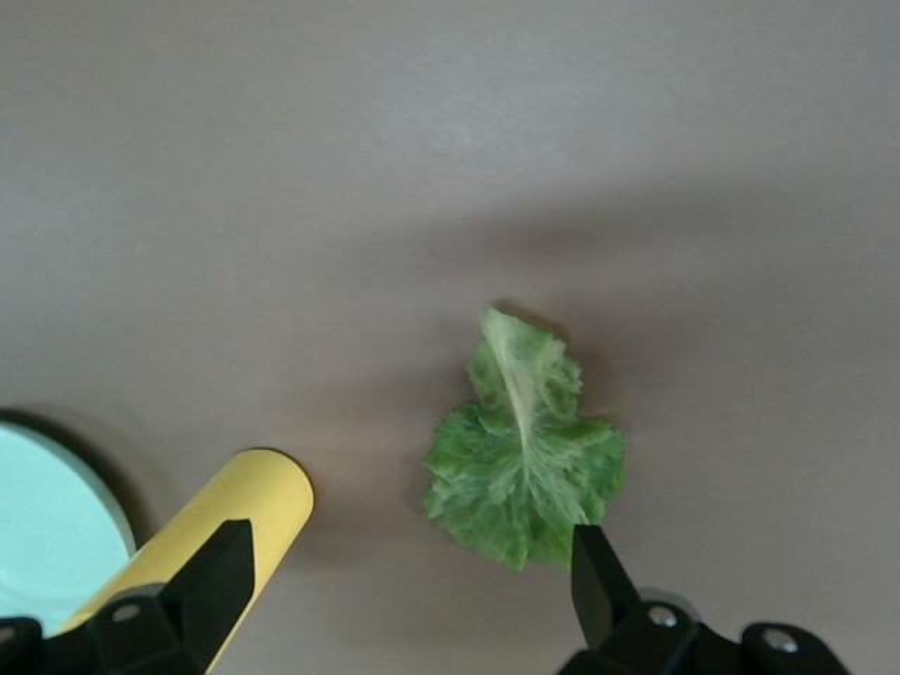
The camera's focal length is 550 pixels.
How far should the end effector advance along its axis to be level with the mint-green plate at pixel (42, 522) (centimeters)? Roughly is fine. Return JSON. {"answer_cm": 22}
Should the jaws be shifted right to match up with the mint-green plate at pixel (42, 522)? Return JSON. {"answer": false}
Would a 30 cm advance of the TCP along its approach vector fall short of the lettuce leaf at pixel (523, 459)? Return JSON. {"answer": false}
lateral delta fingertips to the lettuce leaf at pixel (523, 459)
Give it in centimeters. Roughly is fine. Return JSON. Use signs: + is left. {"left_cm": -5}
